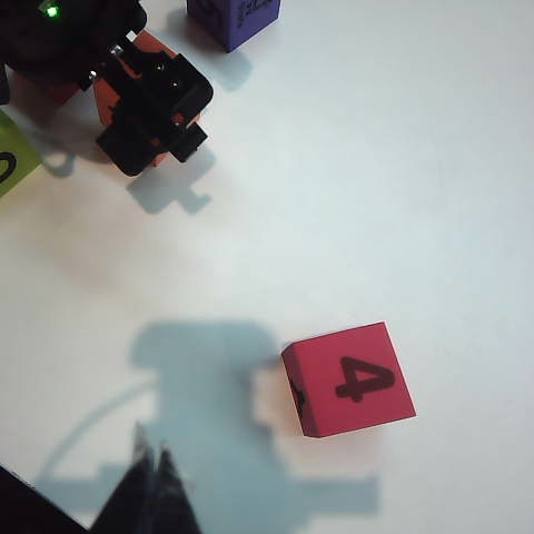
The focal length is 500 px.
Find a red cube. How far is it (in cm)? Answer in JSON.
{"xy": [347, 386], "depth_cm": 26.2}
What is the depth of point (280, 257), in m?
0.335
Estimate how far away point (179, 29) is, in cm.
39.1
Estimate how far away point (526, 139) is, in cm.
35.6
